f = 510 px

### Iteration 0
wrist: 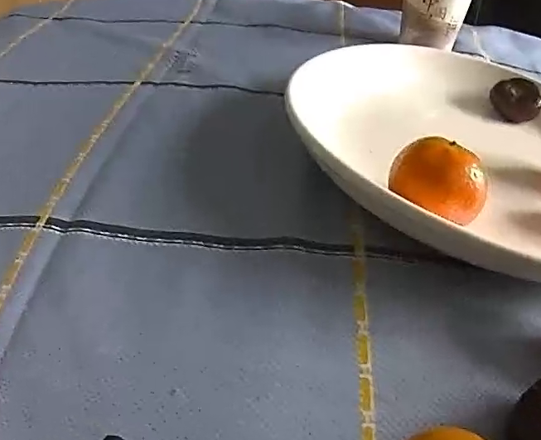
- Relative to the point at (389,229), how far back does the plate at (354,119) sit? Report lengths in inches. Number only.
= 2.9
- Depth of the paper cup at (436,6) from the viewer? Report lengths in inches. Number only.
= 17.1

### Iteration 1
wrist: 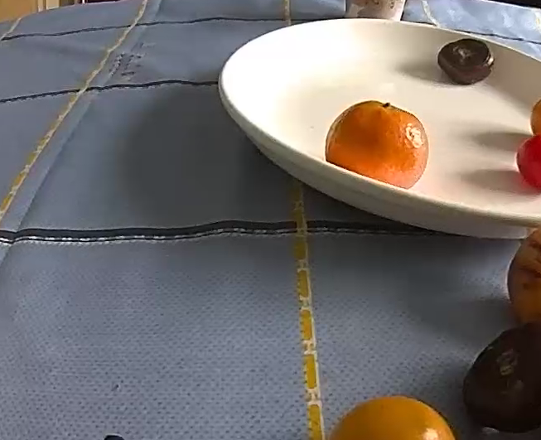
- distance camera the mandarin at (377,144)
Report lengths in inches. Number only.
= 8.4
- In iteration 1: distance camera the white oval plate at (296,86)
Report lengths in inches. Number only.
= 12.9

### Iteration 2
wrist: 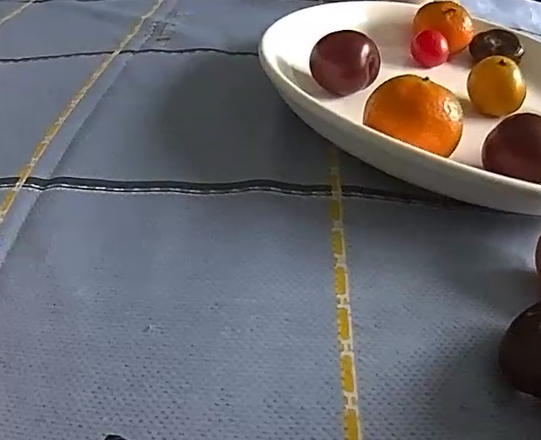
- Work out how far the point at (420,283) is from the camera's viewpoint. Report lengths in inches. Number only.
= 7.6
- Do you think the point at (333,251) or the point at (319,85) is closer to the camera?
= point at (333,251)
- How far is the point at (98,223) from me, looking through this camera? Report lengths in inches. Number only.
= 8.6
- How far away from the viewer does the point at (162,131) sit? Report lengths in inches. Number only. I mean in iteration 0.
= 12.3

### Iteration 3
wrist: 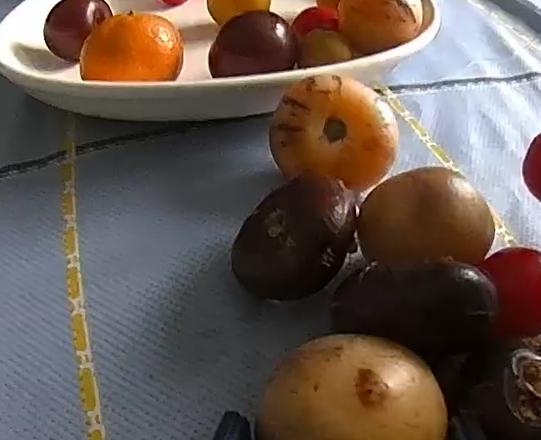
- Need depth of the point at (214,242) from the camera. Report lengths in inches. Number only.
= 7.0

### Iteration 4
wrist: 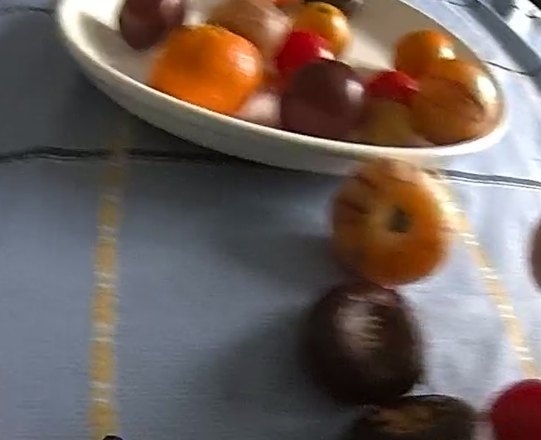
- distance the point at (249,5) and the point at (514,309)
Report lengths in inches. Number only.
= 7.5
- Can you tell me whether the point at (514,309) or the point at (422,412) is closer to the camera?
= point at (422,412)

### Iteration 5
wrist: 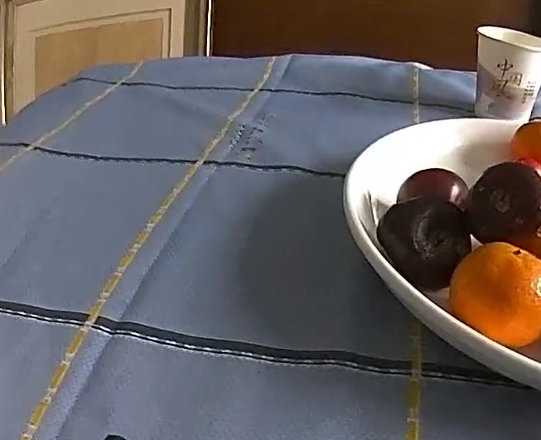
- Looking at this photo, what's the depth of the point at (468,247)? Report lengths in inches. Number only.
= 9.0
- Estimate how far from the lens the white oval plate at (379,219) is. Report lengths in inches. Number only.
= 9.5
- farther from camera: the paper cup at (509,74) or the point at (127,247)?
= paper cup at (509,74)
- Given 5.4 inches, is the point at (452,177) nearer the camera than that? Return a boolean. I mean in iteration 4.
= False
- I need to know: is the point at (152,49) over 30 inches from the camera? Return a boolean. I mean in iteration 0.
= False
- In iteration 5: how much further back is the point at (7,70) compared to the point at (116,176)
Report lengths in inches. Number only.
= 37.0
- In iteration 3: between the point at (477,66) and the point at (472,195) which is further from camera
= point at (477,66)
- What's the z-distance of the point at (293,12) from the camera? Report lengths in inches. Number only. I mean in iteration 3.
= 13.0
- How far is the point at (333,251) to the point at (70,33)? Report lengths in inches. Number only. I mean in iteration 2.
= 13.3
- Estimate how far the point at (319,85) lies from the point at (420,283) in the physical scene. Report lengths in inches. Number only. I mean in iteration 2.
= 6.1
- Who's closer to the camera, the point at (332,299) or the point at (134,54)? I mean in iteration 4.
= point at (332,299)
